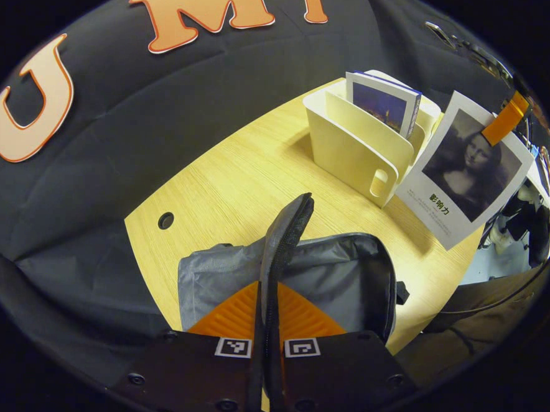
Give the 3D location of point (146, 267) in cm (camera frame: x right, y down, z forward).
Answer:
(-34.2, 19.0, 43.0)

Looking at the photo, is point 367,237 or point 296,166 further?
point 296,166

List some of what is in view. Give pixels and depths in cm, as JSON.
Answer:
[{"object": "light wooden table", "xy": [239, 181], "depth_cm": 52.7}]

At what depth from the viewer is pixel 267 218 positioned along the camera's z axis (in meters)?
0.45

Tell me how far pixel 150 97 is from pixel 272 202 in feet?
1.43

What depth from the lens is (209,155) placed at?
2.008 ft

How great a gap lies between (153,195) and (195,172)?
0.560 feet

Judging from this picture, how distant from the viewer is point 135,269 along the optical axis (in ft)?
2.05

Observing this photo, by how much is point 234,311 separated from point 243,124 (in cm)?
67.9

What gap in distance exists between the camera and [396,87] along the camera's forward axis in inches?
10.17

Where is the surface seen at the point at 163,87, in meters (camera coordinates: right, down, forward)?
(-0.270, -0.333, 0.351)

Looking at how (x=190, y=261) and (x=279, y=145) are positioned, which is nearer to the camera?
(x=190, y=261)

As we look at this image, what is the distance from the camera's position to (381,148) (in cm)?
37.3

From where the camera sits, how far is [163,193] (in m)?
0.56

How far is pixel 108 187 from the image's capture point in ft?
1.39

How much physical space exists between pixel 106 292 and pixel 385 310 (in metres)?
0.91

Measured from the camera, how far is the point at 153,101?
361 millimetres
